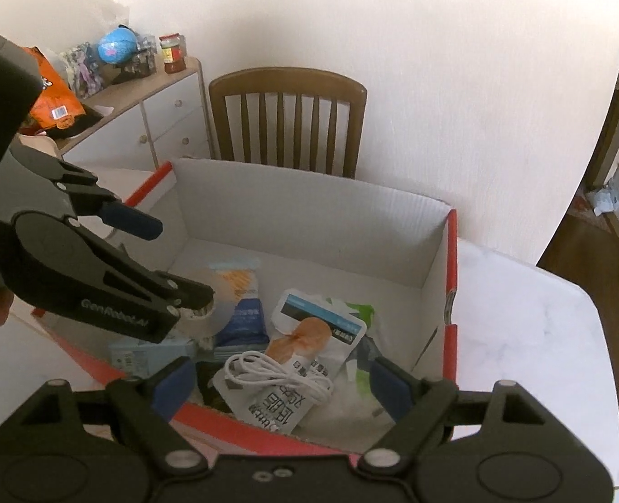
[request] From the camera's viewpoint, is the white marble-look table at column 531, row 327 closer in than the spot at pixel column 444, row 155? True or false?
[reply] True.
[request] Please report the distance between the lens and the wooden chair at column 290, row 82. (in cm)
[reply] 89.0
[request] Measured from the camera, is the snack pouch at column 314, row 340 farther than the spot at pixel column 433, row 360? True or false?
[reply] True.
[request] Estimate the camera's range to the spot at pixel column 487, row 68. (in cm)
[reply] 73.6
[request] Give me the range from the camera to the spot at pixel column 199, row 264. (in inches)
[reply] 14.3
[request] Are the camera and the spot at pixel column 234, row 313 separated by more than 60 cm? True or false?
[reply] False.
